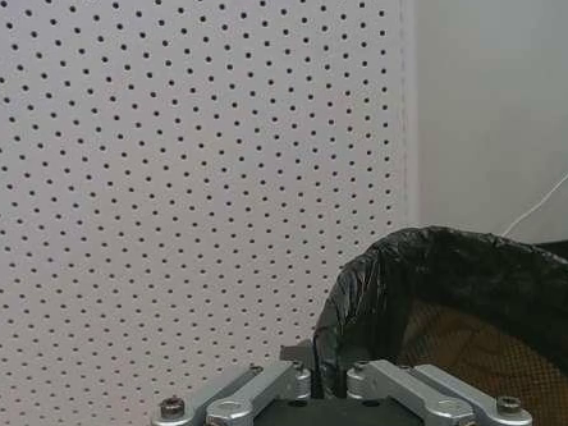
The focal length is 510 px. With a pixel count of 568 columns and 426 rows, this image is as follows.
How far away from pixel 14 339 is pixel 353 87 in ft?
1.32

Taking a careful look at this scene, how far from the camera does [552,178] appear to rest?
108.5 cm

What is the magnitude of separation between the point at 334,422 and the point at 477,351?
0.584 ft

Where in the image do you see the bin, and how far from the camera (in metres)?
[526, 349], 0.269 metres

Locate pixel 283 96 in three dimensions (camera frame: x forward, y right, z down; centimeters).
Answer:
(45.6, 0.0, -10.4)

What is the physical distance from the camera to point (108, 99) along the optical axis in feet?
1.44

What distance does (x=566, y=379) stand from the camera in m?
0.26

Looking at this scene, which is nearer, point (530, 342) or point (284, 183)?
point (530, 342)

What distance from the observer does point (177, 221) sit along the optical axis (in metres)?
0.47

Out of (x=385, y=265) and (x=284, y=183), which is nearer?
(x=385, y=265)

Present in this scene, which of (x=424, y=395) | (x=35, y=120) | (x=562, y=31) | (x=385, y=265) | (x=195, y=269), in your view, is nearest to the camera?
(x=424, y=395)

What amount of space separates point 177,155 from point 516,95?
2.715 feet

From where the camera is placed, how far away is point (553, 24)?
99.4 cm

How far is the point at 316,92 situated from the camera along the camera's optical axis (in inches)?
18.05

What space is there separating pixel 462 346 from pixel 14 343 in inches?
16.67

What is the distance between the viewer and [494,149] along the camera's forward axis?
1054mm

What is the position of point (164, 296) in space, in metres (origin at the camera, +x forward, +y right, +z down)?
(0.494, -0.117, 0.082)

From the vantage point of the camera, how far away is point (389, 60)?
459mm
